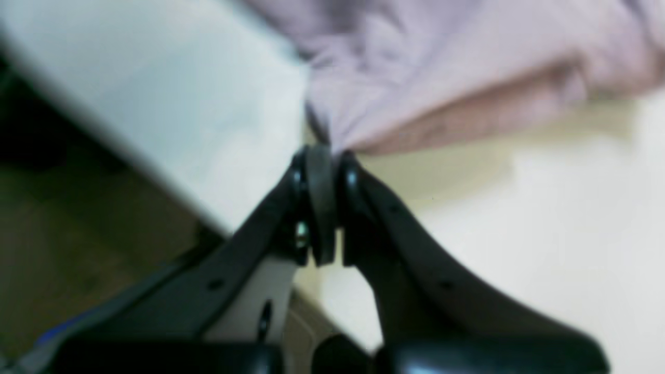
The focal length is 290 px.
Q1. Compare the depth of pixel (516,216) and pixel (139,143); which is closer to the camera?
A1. Pixel (139,143).

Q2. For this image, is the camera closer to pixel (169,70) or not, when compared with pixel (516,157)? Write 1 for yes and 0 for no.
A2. 1

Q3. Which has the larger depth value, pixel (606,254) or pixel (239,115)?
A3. Pixel (606,254).

